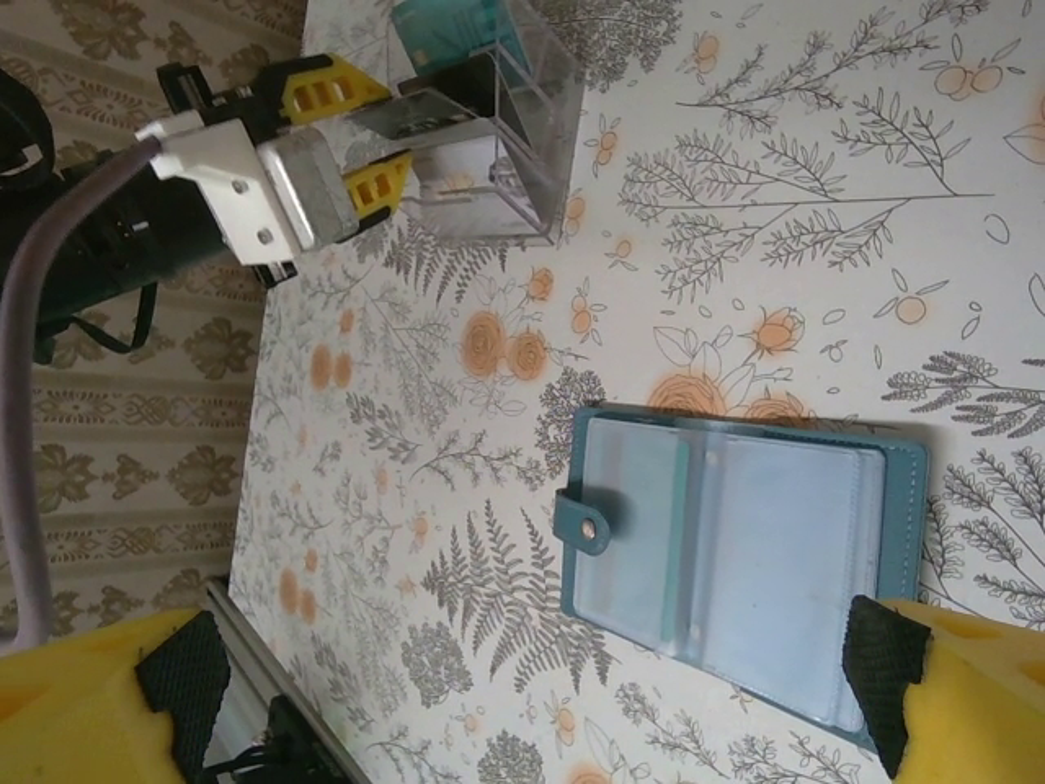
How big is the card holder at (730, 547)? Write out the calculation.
Real span ≈ 14.7 cm
Edge pixels: (555, 515), (908, 597)
Span in the image = √((908 - 555)² + (597 - 515)²) = 362 px
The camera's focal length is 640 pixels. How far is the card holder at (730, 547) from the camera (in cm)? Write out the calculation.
Depth = focal length · real span / span in the image = 640 · 14.7 / 362 = 26.0 cm
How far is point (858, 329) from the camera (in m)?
0.229
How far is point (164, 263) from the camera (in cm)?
28.3
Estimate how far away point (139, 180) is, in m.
0.265
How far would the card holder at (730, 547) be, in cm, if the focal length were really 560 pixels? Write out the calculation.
Depth = focal length · real span / span in the image = 560 · 14.7 / 362 = 22.7 cm
